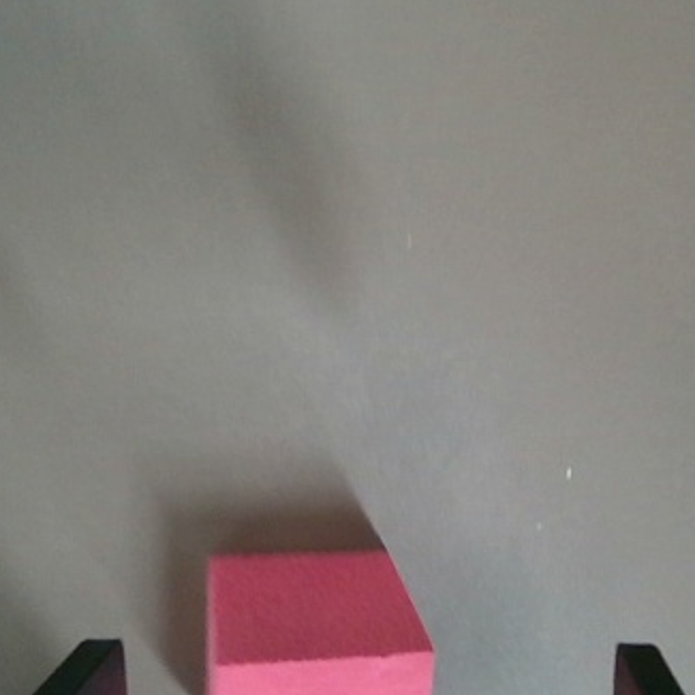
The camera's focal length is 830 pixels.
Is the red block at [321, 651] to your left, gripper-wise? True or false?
True.

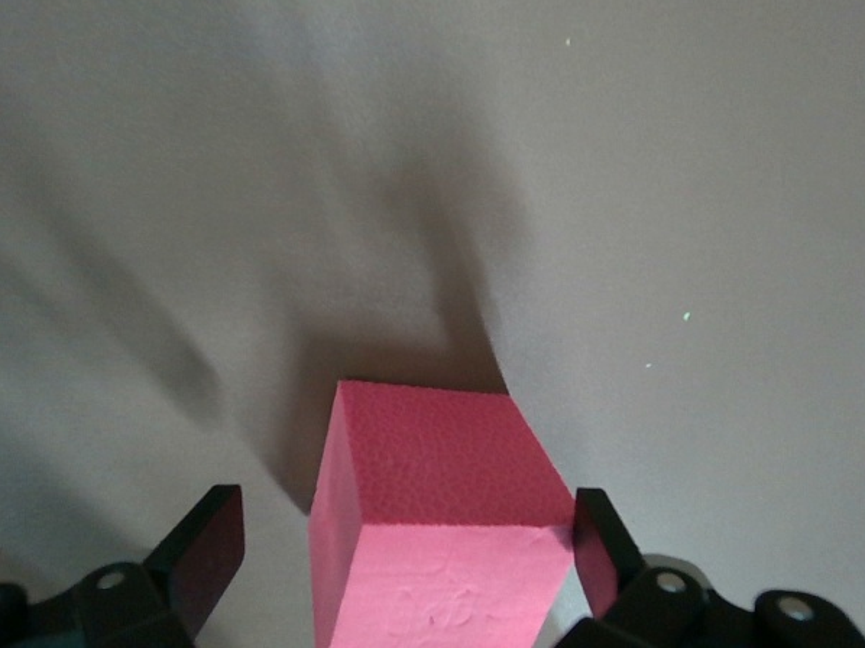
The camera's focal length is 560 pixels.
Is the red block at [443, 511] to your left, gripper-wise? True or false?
False.

